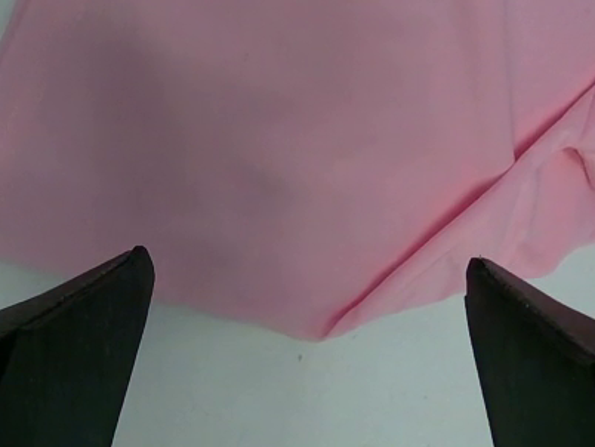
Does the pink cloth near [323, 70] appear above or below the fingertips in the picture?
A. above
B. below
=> A
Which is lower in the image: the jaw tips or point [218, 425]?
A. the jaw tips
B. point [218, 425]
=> B
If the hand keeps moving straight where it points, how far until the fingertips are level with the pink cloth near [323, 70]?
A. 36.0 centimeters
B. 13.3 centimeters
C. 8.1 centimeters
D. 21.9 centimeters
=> B
